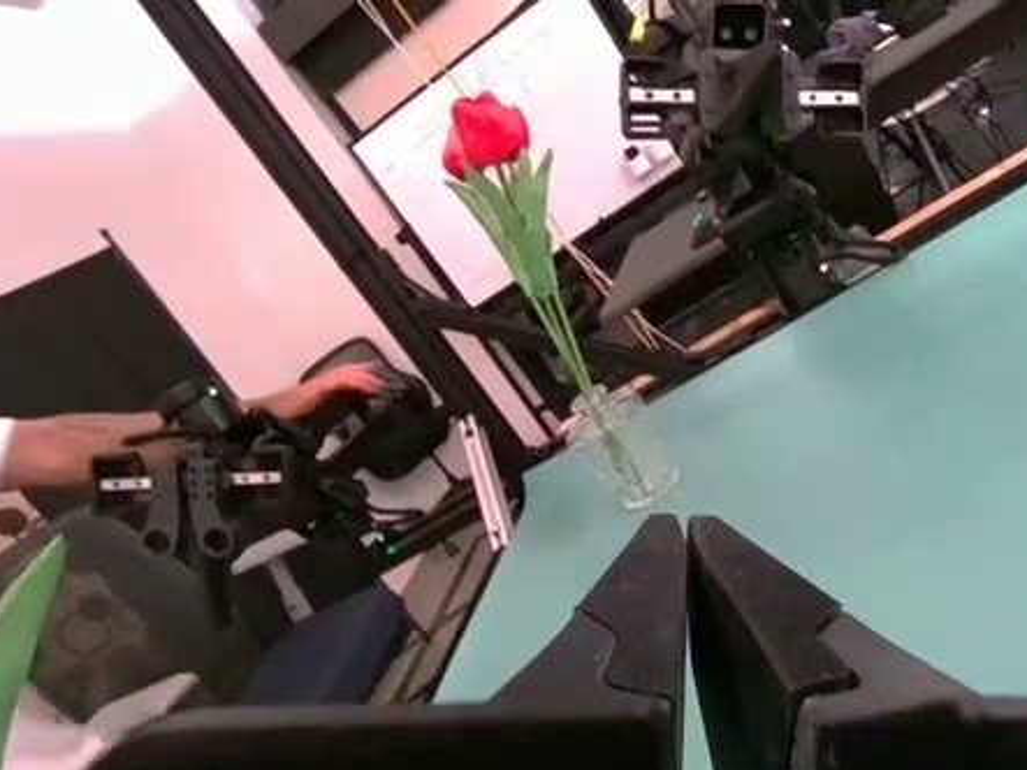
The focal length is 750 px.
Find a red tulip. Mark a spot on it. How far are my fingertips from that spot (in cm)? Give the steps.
Where the fingertips would meet: pixel (699, 546), depth ≈ 10.9 cm
Red tulip: pixel (490, 128), depth ≈ 58.4 cm
Ahead = object depth - fingertip depth = 58.4 - 10.9 = 47.5 cm
Right of the fingertips ≈ -11.7 cm
Down from the fingertips ≈ -24.4 cm
Distance = √(ahead² + right² + down²) = √(47.5² + (-11.7)² + (-24.4)²) = 54.7 cm
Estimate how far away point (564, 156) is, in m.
3.42
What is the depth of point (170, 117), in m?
3.15
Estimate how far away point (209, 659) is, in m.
2.05
